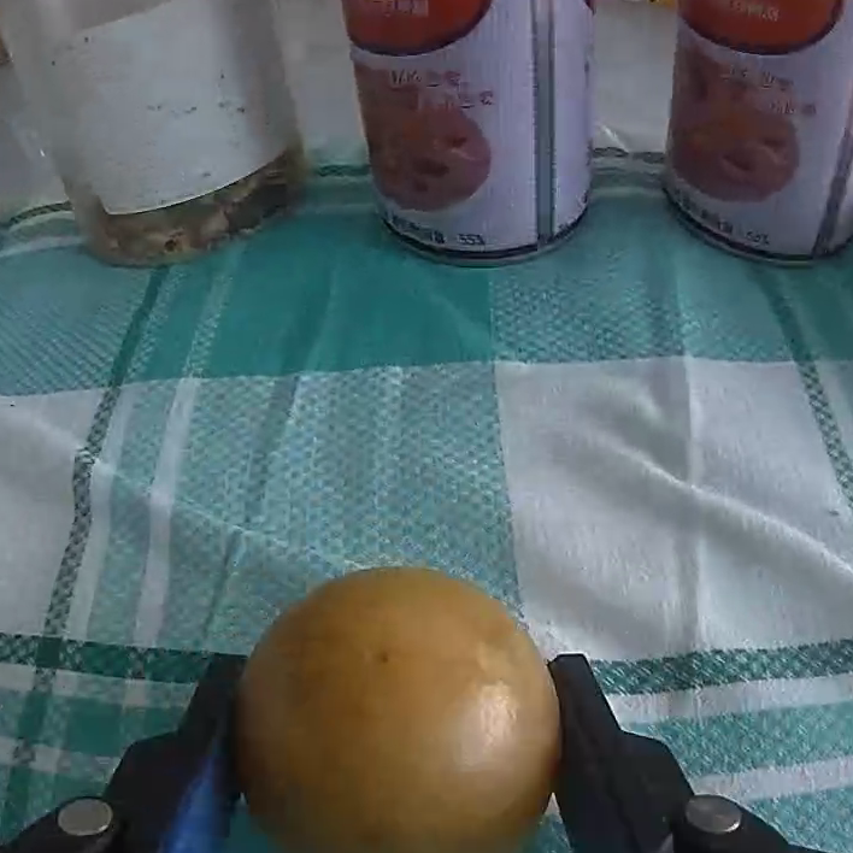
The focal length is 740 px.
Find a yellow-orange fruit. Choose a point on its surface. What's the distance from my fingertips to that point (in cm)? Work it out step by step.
Where the fingertips would meet: at (400, 688), depth: about 12.9 cm
Yellow-orange fruit: at (393, 707), depth: about 8.9 cm
Ahead = object depth - fingertip depth = 8.9 - 12.9 = -4.0 cm
Right of the fingertips: about -0.1 cm
Down from the fingertips: about -0.9 cm
Total distance = sqrt(ahead^2 + right^2 + down^2) = sqrt((-4.0)^2 + (-0.1)^2 + (-0.9)^2) = 4.1 cm
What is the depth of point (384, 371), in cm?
17.2
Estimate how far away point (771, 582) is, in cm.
13.0
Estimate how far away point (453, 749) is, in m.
0.088
